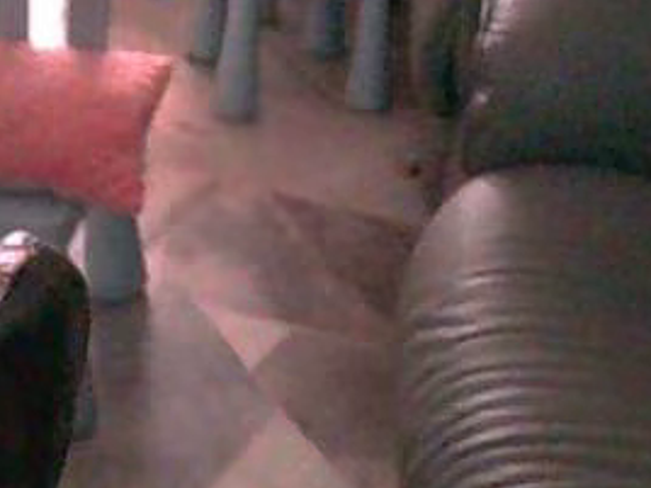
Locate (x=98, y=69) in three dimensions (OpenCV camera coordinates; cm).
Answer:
(-25.4, -19.6, 111.1)

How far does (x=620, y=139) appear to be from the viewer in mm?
849

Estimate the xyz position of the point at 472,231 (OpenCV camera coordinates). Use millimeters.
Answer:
(121, -10, 819)

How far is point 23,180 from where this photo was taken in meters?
1.005

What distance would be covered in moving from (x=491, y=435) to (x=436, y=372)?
0.283ft

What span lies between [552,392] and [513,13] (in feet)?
1.269

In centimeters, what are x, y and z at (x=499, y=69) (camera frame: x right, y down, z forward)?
(15.3, -15.3, 86.8)

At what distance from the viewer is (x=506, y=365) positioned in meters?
0.674

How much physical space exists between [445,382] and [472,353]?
2.8 cm

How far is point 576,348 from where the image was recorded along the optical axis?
26.88 inches

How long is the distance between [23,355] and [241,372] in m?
1.237

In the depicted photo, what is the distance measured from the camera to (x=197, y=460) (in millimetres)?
1173

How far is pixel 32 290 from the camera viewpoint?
90 mm

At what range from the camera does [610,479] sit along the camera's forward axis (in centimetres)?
59.3

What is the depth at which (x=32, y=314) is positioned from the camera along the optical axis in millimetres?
87

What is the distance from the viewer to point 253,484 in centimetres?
115.5
